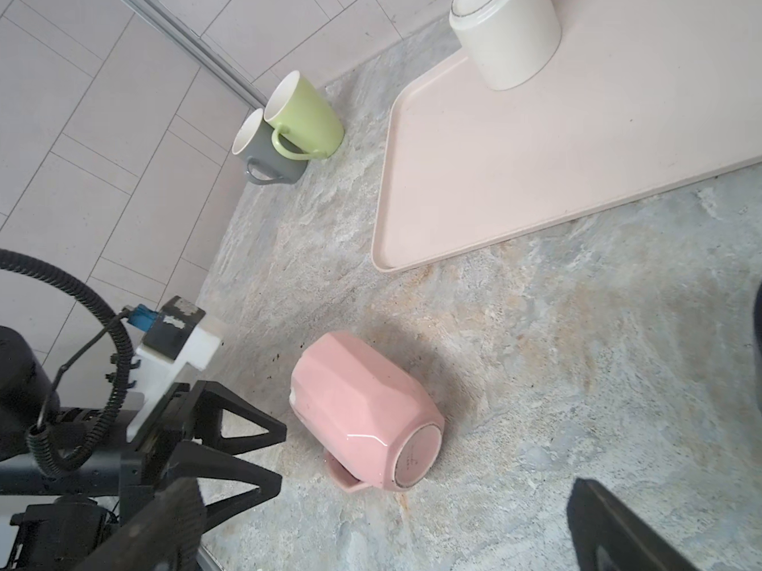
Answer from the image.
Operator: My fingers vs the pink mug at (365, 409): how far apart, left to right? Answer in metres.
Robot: Roughly 0.015 metres left for the pink mug at (365, 409).
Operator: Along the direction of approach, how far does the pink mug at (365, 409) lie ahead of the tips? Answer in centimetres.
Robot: 14.2 centimetres or so.
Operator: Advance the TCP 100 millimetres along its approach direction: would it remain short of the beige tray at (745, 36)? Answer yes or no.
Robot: Yes
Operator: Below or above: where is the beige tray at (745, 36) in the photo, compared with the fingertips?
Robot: The beige tray at (745, 36) appears above the fingertips in the photo.
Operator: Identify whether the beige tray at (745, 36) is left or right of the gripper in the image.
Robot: Hmm, right.
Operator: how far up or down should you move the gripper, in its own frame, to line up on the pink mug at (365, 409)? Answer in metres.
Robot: The up/down offset of the pink mug at (365, 409) from the tool axis, in the tool frame, is 0.112 metres down.
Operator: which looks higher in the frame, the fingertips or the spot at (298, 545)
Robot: In the frame, the fingertips appear higher than the spot at (298, 545).
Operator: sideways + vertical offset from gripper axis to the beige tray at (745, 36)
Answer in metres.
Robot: The in-plane displacement from the gripper axis to the beige tray at (745, 36) amounts to 0.245 metres right and 0.108 metres up.
